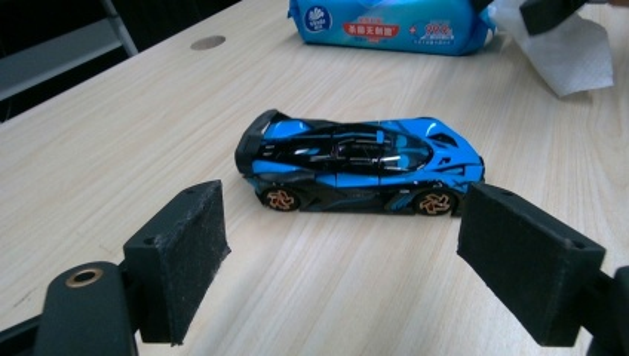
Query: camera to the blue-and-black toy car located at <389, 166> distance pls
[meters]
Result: The blue-and-black toy car located at <389, 166> has a depth from the camera of 0.187 meters.
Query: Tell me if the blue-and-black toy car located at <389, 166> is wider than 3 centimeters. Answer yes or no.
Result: Yes.
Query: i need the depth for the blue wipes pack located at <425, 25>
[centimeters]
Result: The blue wipes pack located at <425, 25> is at a depth of 31.5 centimeters.
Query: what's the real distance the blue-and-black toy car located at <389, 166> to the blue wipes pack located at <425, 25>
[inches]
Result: Taking depth into account, the blue-and-black toy car located at <389, 166> and the blue wipes pack located at <425, 25> are 8.0 inches apart.
